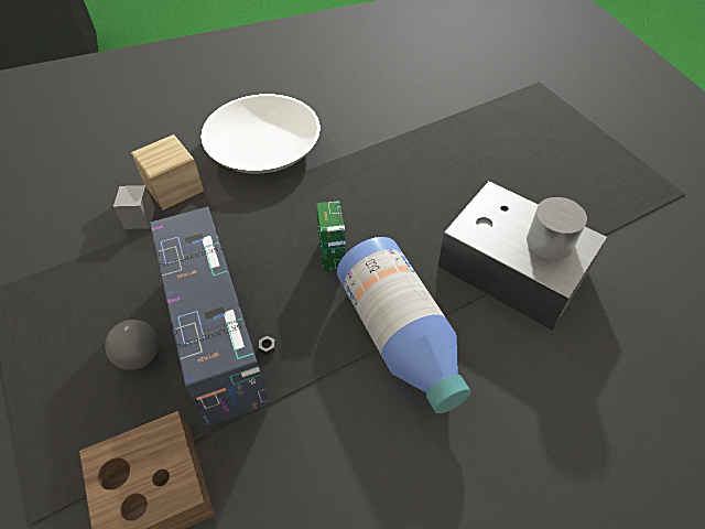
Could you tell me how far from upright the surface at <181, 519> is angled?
0°.
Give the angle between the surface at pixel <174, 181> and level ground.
90°.
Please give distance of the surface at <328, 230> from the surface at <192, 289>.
0.12 metres.
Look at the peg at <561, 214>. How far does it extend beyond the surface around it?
0.03 metres.
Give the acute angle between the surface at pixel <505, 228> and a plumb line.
90°.
